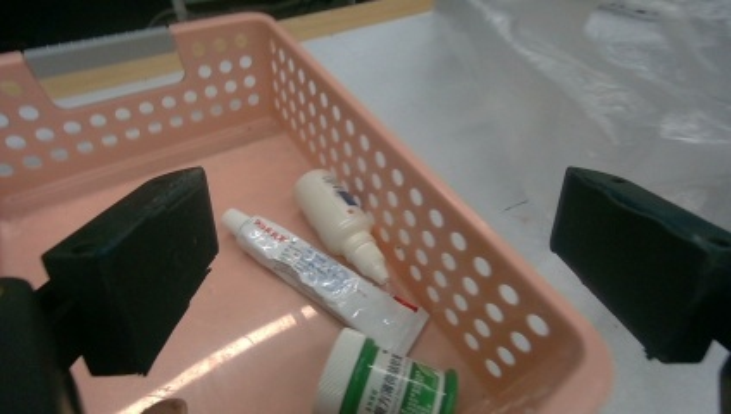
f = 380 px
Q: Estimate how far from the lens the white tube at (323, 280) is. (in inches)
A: 8.1 inches.
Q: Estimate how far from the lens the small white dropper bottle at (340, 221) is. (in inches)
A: 8.5 inches.
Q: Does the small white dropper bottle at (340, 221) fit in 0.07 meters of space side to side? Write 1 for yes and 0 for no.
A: 1
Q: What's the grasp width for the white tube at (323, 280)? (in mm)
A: 25 millimeters.
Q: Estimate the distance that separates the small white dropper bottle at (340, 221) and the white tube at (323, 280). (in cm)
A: 3.4 centimeters.
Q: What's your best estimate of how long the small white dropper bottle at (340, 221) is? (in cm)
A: 8.1 centimeters.
